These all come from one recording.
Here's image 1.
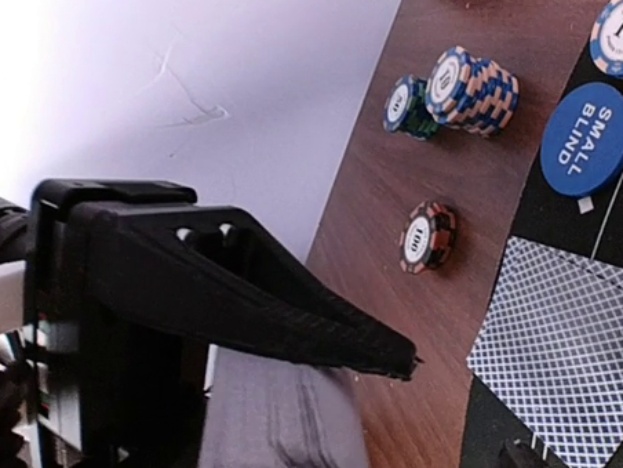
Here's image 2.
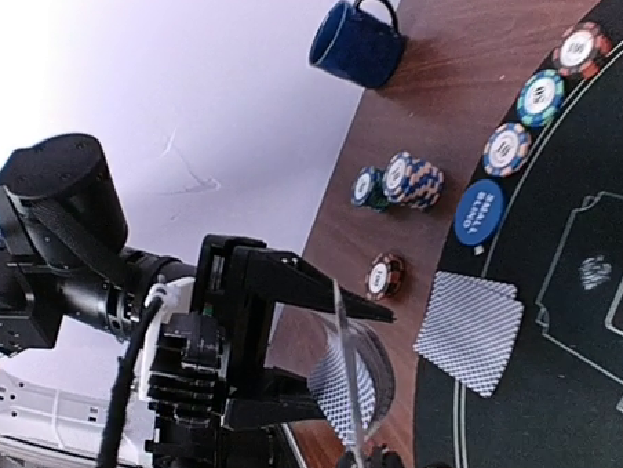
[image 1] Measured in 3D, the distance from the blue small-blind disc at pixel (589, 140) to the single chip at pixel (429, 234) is 10.9 cm.
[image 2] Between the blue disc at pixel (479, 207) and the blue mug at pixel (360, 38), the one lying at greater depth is the blue mug.
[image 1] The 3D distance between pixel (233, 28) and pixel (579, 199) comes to 41.2 cm.
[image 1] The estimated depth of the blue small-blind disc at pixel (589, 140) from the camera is 15.6 cm.
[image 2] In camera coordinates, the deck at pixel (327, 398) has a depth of 22.7 cm.
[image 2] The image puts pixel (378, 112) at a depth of 52.8 cm.
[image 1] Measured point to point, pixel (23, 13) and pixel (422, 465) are 56.1 cm apart.
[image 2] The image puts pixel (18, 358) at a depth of 60.5 cm.
